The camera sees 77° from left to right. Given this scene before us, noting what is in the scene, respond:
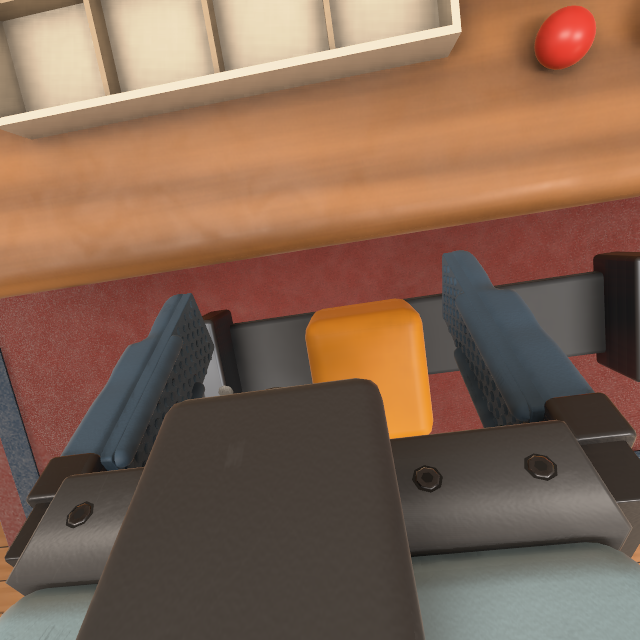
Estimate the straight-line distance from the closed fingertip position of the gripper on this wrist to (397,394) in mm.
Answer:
60

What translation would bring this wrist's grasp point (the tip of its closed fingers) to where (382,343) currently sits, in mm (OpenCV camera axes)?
(28, 17, 22)

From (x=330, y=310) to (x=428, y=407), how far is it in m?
0.067

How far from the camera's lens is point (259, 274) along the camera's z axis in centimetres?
102.8

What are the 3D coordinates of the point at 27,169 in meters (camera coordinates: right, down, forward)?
(-0.188, -0.097, 0.258)

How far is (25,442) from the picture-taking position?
1.157 meters

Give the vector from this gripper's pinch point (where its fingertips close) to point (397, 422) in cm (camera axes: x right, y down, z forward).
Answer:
(3.6, 5.4, 2.9)

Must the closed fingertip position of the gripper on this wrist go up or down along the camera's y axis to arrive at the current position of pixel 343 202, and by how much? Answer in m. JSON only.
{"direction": "up", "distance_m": 0.067}

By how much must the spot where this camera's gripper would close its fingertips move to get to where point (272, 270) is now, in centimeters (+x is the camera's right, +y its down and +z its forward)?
(-12.1, -12.0, 86.5)

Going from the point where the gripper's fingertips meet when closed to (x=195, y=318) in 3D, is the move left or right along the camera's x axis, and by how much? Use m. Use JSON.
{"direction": "left", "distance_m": 0.048}

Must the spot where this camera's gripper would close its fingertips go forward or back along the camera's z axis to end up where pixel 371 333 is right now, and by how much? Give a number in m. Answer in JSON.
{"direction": "forward", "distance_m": 0.021}

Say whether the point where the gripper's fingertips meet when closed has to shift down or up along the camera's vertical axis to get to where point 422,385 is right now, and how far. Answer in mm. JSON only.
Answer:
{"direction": "down", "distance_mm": 37}

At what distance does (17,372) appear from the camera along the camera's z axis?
112.5cm

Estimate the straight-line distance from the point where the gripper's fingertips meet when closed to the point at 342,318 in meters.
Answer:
0.029

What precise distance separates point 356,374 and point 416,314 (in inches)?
1.52

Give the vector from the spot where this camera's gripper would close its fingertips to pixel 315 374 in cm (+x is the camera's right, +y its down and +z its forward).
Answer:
(-0.2, 3.2, 2.9)

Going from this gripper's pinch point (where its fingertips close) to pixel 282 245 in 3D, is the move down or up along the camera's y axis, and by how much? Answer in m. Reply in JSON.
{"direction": "up", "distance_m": 0.042}

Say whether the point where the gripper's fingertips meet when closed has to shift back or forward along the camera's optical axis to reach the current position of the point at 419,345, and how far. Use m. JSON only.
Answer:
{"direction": "forward", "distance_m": 0.023}

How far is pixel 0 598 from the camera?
1304 millimetres

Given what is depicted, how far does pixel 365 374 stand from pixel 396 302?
1.62 inches
